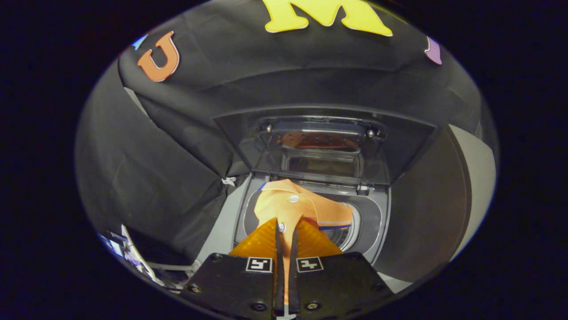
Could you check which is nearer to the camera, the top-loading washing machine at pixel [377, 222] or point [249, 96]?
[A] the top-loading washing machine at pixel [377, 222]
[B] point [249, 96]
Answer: [A]
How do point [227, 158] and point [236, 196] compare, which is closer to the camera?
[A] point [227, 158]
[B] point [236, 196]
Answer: [A]
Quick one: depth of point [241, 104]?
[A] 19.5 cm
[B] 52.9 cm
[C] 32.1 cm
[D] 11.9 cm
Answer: [B]
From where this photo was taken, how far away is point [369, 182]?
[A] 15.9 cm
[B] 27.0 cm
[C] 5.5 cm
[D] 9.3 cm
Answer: [B]
